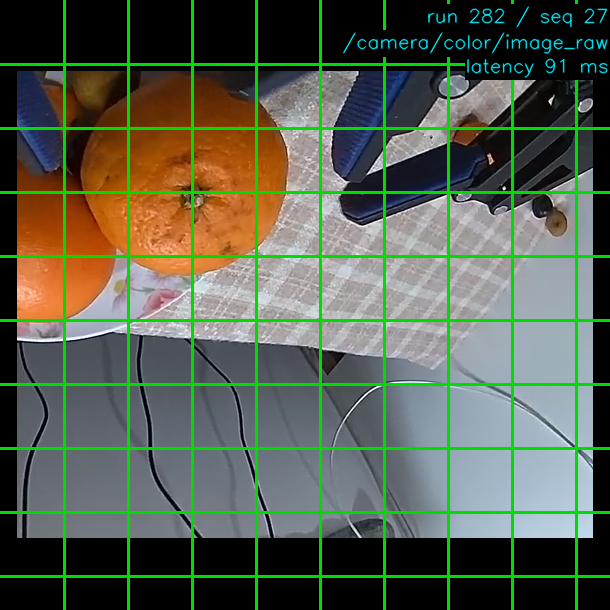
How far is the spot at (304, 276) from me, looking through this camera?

297 millimetres

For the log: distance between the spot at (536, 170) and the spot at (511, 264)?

328 millimetres

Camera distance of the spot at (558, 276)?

435 millimetres

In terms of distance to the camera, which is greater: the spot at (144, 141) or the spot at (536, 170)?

The spot at (536, 170)

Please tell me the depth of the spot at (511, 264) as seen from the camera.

443 millimetres

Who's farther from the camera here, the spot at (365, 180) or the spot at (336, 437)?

The spot at (336, 437)

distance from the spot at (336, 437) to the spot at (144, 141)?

538 millimetres

